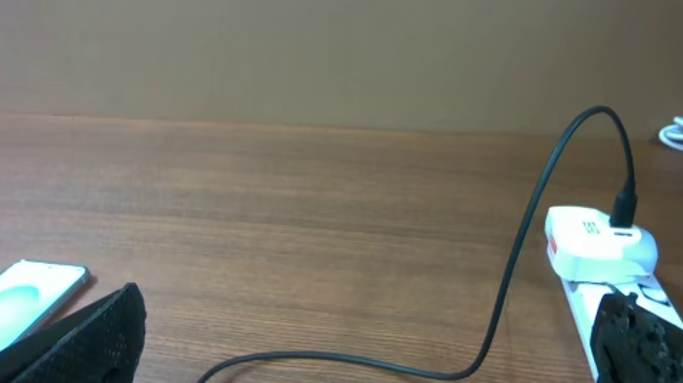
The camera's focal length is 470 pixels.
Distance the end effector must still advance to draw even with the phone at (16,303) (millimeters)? Approx. 185 mm
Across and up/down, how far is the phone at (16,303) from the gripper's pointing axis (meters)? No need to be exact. 0.26 m left, 0.18 m down
